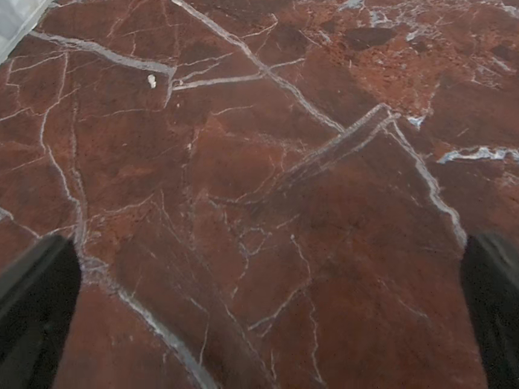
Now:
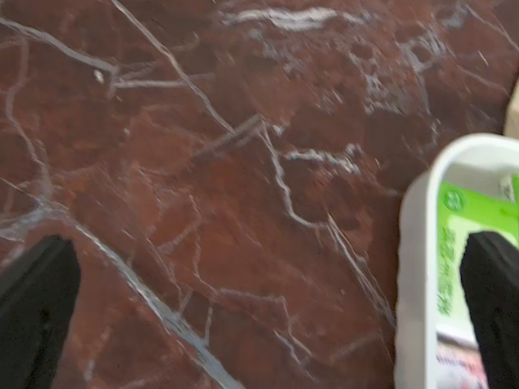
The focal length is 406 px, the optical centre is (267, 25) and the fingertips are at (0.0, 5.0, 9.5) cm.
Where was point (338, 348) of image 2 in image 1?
out of view
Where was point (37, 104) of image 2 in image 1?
[75, 124]
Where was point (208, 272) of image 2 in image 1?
[339, 373]
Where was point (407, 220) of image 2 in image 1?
out of view
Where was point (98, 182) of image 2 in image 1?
[152, 222]
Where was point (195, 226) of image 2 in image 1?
[304, 286]
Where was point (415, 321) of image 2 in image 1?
out of view
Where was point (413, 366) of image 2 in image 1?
out of view
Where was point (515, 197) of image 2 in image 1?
out of view
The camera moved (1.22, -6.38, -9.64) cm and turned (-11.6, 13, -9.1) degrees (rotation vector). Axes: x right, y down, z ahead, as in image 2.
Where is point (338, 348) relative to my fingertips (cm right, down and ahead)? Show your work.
Match in image 1: out of view, so can't triangulate
Depth by eye: about 24.7 cm
Right of the camera: about 4.3 cm
Down from the camera: about 18.4 cm
Offset = (right, down, depth) - fingertips = (4.3, 18.4, 24.7) - (0.0, 5.0, 9.5) = (4.3, 13.4, 15.2) cm
If I closed now, would that point be between the fingertips? no
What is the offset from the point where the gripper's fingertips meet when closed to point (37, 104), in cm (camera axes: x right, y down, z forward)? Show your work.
Match in image 1: (75, 124)
Lens distortion: small
Without the rotation = (75, 124) rotated by (11.6, -13, 9.1) degrees = (-56, 5)
Disparity in y = 5 - 104 = -99 px
Pixels from centre = 5 - 25 = -20 px
Depth = (focal length * move down - pixels from centre * move ahead) / disparity = (406 * (-6.38) - (-20) * (-9.64)) / (-99) = (-2590.28 - 192.8) / (-99) = -2783.08 / (-99) = 28.1 cm
Right of the camera: about -16.0 cm
Down from the camera: about 5.1 cm
Offset = (right, down, depth) - fingertips = (-16.0, 5.1, 28.1) - (0.0, 5.0, 9.5) = (-16.0, 0.1, 18.6) cm
If I closed now, would that point be between the fingertips? no
